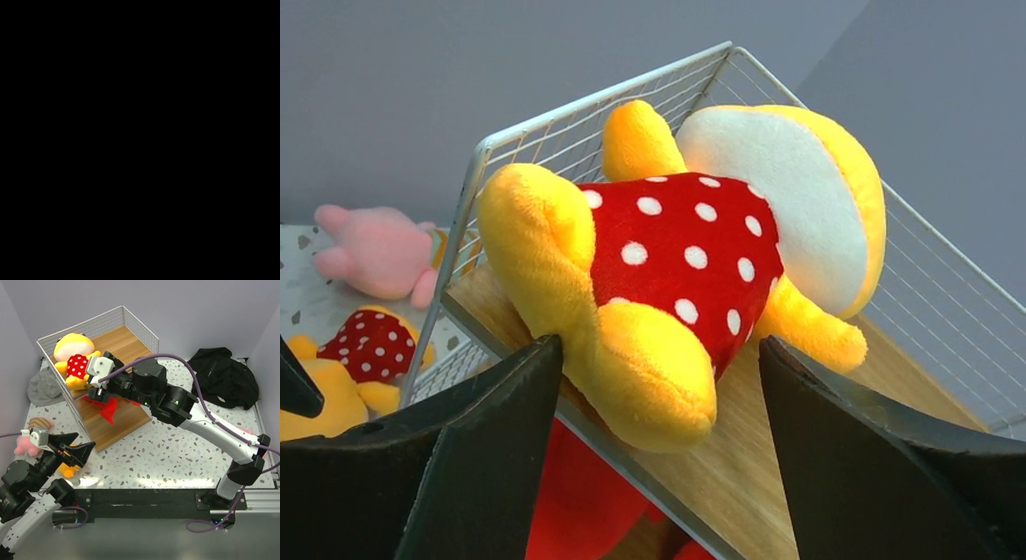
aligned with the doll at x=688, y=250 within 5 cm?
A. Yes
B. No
A
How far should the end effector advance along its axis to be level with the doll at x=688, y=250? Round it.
2 cm
